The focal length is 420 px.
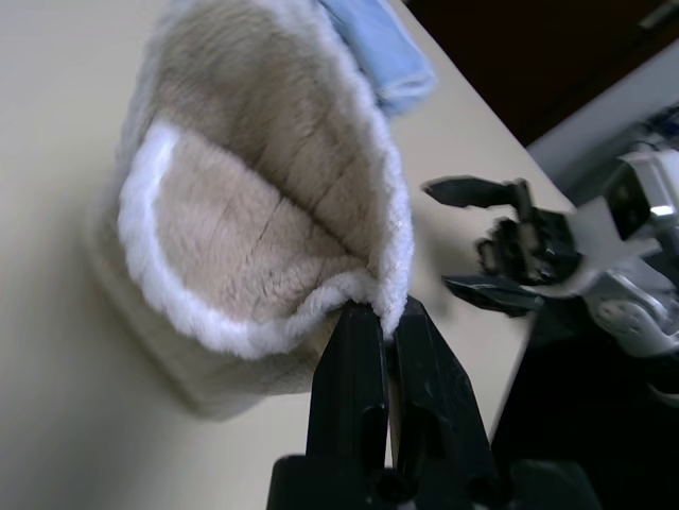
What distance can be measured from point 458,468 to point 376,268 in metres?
0.052

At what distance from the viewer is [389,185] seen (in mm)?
105

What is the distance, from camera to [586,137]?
1630 mm

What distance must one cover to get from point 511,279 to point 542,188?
38.8cm

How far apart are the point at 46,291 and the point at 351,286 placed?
0.599ft

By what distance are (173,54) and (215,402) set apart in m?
0.175

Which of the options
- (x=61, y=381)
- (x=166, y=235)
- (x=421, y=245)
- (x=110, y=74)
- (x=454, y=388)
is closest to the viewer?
(x=454, y=388)

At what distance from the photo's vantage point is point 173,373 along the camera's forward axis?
0.218m

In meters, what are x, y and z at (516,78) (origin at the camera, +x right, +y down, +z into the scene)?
(0.728, -0.740, 1.683)

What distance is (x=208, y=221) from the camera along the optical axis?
5.07 inches

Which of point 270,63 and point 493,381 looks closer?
point 270,63

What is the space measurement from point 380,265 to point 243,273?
0.151 ft

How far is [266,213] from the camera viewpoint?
0.135 m

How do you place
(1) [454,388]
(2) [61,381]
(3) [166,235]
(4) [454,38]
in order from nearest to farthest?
(1) [454,388] < (3) [166,235] < (2) [61,381] < (4) [454,38]

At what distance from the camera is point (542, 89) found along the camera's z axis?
5.395ft

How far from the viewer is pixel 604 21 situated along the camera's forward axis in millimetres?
1436

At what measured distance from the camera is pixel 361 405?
0.074 metres

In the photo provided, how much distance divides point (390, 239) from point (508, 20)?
74.52 inches

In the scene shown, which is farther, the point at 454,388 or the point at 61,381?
the point at 61,381

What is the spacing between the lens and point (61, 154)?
0.245 metres

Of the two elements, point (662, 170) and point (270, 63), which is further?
point (662, 170)

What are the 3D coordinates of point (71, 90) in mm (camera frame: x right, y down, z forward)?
(-174, -110, 268)

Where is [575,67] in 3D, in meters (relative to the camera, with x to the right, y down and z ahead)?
(0.895, -0.722, 1.544)
